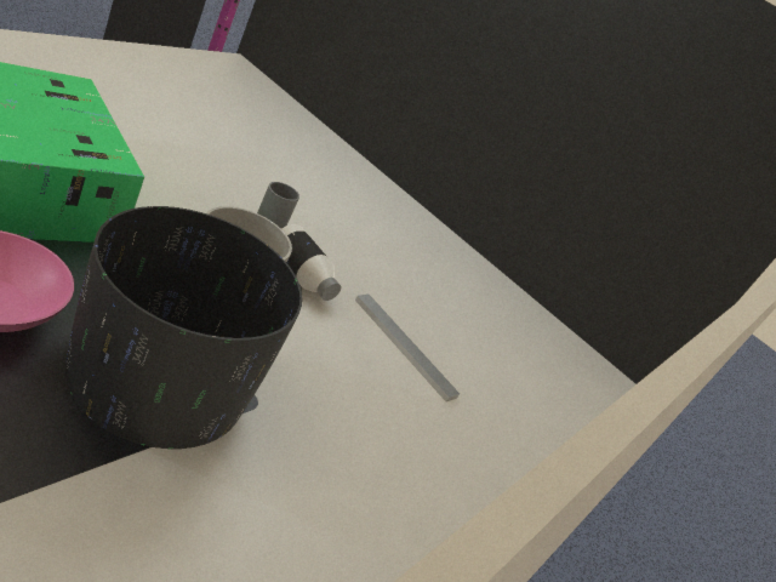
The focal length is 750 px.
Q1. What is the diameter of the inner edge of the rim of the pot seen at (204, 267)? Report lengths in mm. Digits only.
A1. 190

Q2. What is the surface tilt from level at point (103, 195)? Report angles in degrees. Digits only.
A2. 90

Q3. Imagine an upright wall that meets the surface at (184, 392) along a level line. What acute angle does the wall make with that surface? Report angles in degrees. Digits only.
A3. 2

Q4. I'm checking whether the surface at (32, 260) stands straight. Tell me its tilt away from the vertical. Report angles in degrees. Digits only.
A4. 38

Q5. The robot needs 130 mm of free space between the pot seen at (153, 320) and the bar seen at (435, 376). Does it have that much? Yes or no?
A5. yes

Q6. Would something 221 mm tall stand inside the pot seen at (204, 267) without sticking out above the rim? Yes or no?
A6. no

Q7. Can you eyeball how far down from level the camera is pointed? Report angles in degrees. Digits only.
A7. 29

